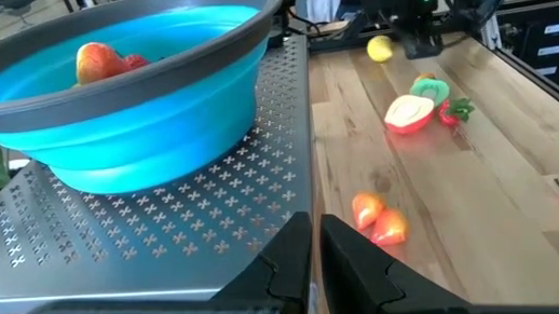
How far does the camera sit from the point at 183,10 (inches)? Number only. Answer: 11.4
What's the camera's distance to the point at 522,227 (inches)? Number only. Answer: 12.1
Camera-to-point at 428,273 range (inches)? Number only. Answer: 11.2
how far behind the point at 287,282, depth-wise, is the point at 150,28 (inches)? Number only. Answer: 9.1
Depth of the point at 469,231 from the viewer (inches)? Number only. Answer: 12.3
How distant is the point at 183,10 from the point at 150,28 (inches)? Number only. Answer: 1.3
